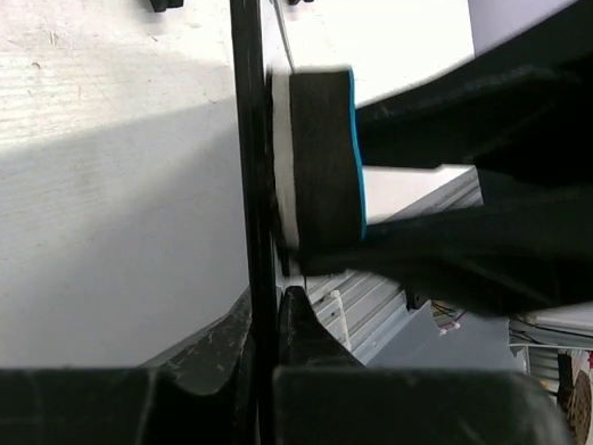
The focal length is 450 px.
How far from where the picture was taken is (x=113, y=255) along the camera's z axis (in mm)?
276

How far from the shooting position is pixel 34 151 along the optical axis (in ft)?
0.80

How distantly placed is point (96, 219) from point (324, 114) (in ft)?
0.71

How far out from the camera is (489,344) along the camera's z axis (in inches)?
29.63

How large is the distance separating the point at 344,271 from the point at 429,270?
29 mm

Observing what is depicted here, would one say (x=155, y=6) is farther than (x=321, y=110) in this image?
Yes

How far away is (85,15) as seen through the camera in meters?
0.27

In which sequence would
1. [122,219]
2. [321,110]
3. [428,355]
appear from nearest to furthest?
[321,110] → [122,219] → [428,355]

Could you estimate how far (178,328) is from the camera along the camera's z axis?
1.012 feet

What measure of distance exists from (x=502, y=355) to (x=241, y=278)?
2.096ft

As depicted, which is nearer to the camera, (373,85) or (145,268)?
(145,268)

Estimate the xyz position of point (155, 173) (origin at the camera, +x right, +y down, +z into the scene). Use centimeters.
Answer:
(-9.4, -3.2, 29.9)

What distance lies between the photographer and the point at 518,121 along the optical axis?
12.1cm

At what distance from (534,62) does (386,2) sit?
1.549 ft

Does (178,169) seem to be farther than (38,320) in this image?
Yes

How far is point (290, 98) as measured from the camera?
0.10 m

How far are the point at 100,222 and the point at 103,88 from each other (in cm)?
8.2

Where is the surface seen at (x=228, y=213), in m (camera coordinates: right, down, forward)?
(-0.053, -0.007, 0.345)

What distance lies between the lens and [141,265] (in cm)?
29.0

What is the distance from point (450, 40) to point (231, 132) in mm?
448

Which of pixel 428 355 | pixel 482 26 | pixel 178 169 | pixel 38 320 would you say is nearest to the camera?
pixel 38 320

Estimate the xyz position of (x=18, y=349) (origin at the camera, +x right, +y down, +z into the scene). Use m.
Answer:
(-0.150, 0.069, 0.235)

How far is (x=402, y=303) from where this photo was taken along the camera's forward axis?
54.3cm
